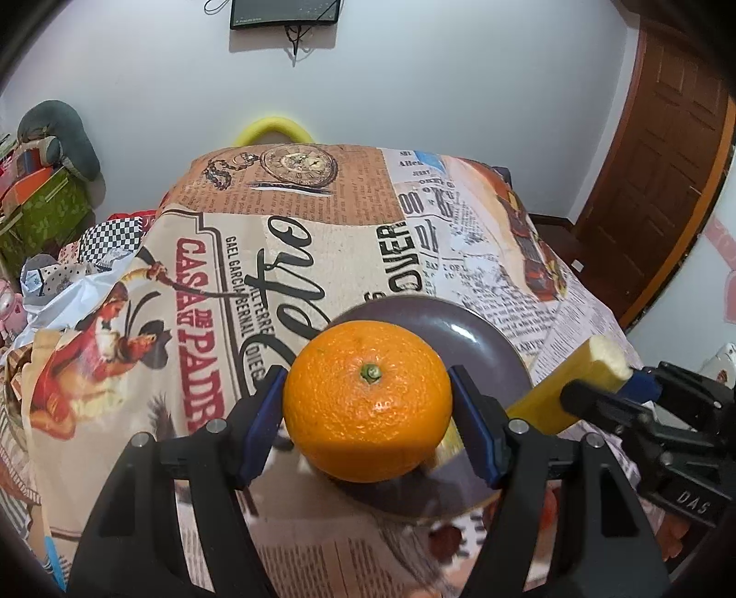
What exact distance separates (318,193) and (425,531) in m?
0.418

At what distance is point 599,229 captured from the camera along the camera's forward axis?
4.937ft

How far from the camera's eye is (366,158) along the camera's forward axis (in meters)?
0.472

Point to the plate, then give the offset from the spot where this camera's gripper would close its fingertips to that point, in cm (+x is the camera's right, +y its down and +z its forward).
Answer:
(477, 336), offset (10.1, 0.2, 11.6)

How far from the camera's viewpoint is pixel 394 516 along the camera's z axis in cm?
14.0

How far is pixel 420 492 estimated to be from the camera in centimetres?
15.7

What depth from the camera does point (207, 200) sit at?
32.6cm

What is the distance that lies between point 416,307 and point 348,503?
0.177m

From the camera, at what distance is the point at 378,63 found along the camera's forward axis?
33.69 inches

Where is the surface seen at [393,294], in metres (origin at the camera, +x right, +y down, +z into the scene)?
(0.026, -0.003, 0.297)

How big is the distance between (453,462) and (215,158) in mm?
499

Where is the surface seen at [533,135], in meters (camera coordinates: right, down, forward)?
(0.939, -0.921, 1.212)

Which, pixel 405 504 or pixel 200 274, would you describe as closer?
pixel 405 504

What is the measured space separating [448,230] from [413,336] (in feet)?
1.015

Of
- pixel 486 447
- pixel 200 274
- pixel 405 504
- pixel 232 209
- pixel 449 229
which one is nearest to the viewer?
pixel 486 447

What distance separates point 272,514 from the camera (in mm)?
138

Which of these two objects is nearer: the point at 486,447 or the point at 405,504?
the point at 486,447

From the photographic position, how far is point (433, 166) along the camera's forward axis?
1.527ft
